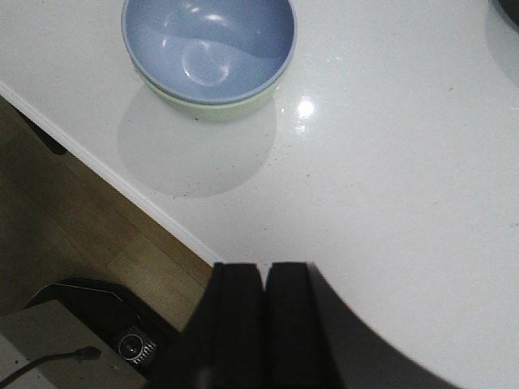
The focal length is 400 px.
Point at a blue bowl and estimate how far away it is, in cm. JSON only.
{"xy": [208, 52], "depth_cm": 37.0}
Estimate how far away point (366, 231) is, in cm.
33.1
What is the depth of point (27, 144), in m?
1.25
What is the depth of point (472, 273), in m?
0.32
